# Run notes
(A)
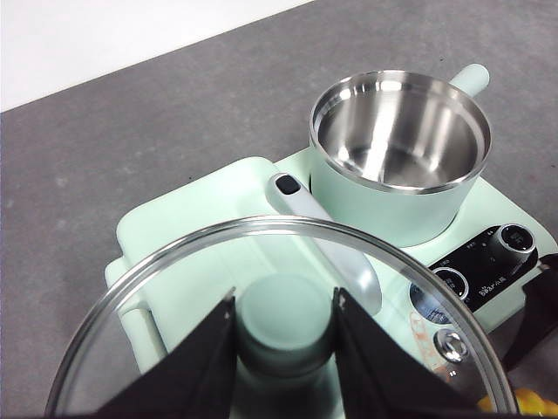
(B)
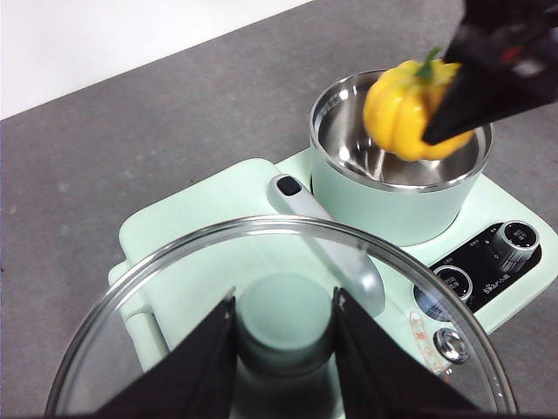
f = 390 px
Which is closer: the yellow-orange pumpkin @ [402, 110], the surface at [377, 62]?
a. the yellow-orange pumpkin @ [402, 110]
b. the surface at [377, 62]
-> a.
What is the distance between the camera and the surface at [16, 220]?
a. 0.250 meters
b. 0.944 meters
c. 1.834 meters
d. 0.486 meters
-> d.
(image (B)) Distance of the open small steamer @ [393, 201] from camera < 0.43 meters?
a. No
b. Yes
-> b.
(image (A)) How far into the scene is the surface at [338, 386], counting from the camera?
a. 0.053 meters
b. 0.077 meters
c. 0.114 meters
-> c.
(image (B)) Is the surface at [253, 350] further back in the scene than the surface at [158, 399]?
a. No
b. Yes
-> b.
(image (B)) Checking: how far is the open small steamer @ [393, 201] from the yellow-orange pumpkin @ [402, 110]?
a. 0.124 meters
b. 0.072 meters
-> b.
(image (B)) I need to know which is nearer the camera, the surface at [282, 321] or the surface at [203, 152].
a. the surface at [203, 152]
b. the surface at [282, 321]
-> b.
